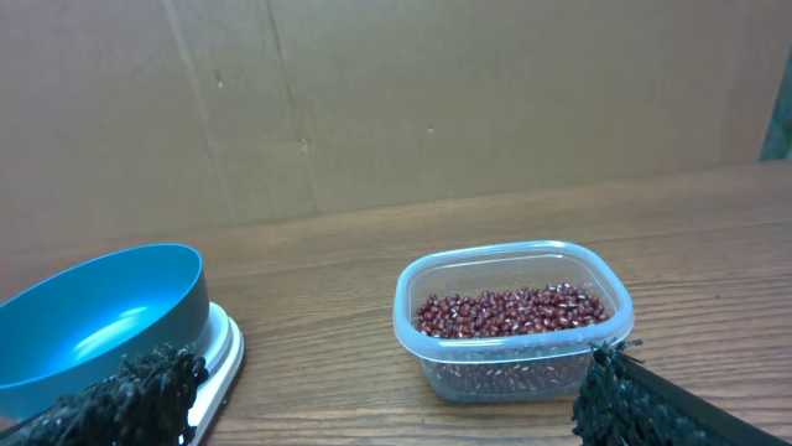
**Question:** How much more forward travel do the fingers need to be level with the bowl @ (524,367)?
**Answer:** around 0.124 m

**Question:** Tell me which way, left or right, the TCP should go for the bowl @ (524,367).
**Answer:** right

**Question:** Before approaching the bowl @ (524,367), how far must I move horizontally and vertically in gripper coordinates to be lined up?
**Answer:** right: 0.084 m, then down: 0.121 m

